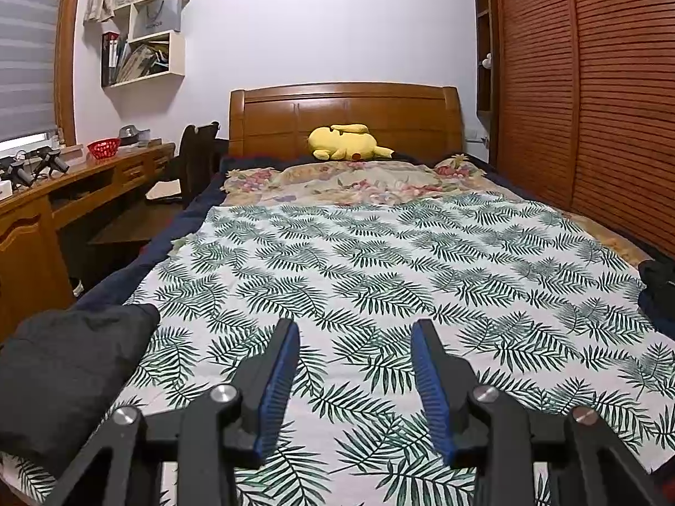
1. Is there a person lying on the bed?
No, nobody is there.
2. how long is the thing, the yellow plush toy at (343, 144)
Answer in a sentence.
I'd guess 41 cm.
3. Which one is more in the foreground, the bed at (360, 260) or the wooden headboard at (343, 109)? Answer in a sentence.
The bed is the nearer one.
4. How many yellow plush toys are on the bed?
Just one.
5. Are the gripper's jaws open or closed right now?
The gripper is open, with a clear gap between its two jaws.
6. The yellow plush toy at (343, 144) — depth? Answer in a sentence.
It's roughly 187 cm from the lens.
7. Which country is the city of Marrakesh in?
Marrakesh is in Morocco.
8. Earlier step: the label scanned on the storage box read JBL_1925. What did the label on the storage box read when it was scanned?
The storage box's label read JBL_1925.
